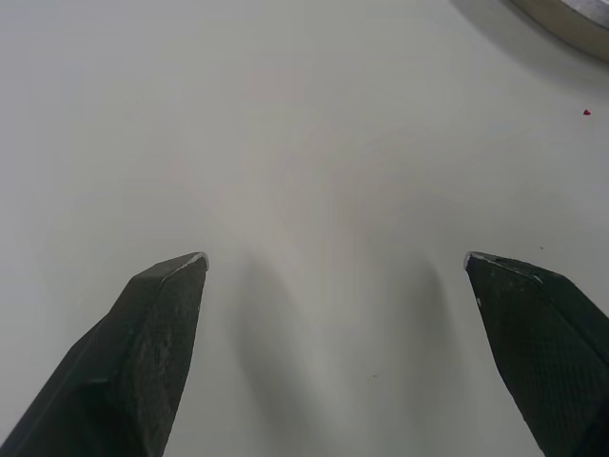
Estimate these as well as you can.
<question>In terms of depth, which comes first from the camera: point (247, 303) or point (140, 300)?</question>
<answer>point (140, 300)</answer>
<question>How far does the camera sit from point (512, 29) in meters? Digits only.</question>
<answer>0.137</answer>
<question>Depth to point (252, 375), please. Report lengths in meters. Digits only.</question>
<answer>0.121</answer>
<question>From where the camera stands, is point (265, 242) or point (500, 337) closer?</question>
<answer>point (500, 337)</answer>
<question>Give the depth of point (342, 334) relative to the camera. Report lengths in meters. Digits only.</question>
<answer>0.121</answer>
